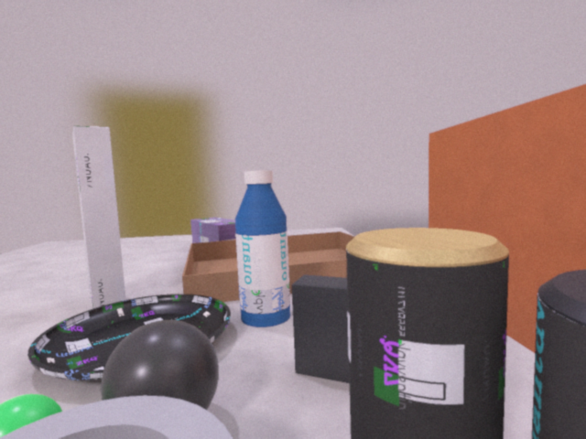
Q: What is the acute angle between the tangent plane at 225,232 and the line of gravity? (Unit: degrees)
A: 0°
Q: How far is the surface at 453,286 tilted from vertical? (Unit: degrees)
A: 0°
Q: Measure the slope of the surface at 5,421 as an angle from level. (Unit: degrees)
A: 34°
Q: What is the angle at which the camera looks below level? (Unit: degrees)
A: 6°
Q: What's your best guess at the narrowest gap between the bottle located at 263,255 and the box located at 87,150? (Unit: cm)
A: 14.7 cm
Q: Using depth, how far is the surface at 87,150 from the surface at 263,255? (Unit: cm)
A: 23.2 cm
